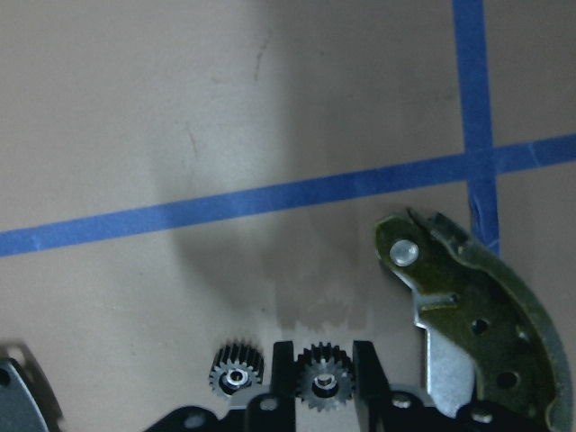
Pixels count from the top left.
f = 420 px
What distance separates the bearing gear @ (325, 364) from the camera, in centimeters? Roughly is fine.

14 centimeters

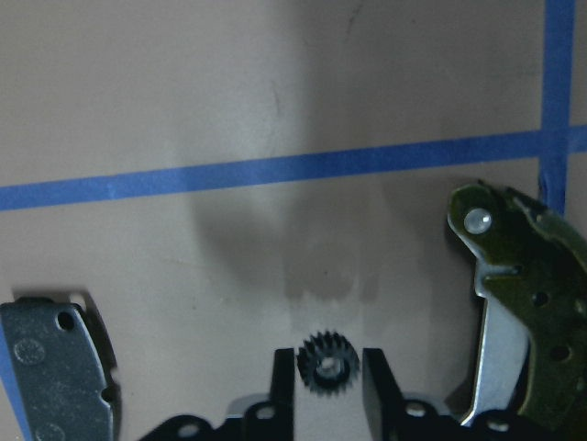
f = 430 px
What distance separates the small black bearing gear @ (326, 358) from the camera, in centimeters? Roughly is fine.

16 centimeters

